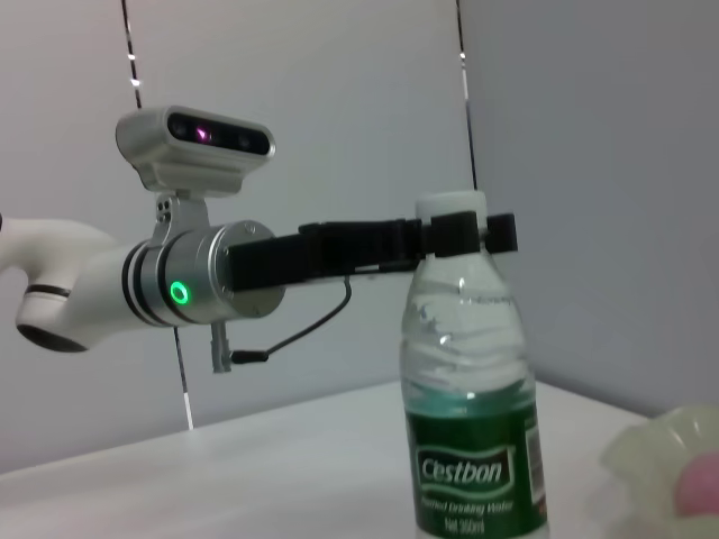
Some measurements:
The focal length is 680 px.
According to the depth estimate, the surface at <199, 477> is 63.3 cm from the camera.
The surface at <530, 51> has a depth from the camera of 74.3 cm.
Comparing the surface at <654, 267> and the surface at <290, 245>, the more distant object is the surface at <654, 267>.
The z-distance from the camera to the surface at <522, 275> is 82.6 cm.
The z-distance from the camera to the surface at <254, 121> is 79.3 cm.
